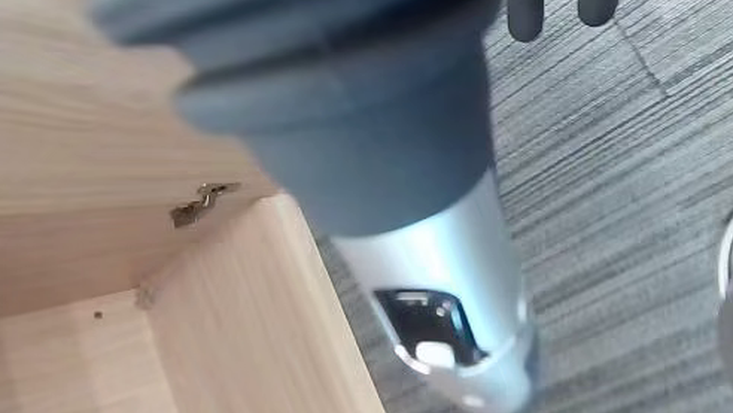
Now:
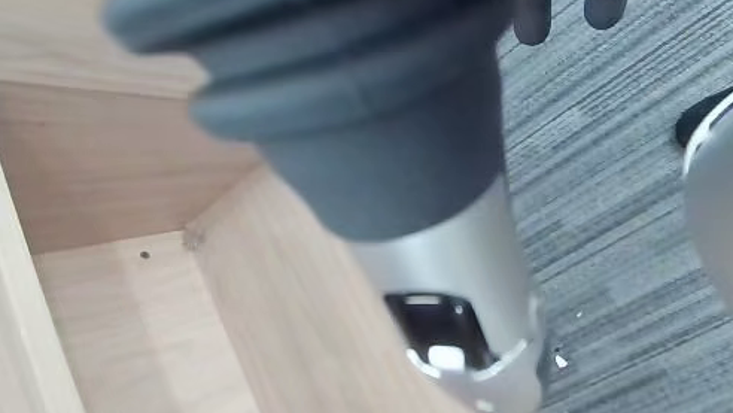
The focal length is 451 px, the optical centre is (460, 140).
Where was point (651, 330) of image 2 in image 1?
out of view
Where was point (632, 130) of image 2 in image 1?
[535, 235]
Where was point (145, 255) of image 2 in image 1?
[98, 315]
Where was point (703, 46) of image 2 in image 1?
[597, 166]
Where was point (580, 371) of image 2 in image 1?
out of view
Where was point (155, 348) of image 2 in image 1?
[99, 405]
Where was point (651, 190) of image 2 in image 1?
[548, 293]
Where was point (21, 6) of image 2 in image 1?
out of view
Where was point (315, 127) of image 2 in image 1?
on the gripper
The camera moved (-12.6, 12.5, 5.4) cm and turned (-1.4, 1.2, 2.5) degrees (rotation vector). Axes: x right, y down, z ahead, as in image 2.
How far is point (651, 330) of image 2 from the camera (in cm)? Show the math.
Same point in image 1: out of view, so can't triangulate
Depth ~ 56.8 cm
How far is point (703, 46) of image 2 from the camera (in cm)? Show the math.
Same point in image 1: (597, 166)
Lens distortion: small
Corrected for the turn = (597, 166) rotated by (1.4, -1.2, -2.5) degrees = (587, 149)
Shift in x = 587 - 703 = -116 px
Pixels from centre = 587 - 460 = 127 px
Depth = (focal length * move right - pixels from centre * move ahead) / shift = (451 * (-12.6) - 127 * 5.4) / (-116) = (-5682.6 - 685.8) / (-116) = -6368.4 / (-116) = 54.9 cm
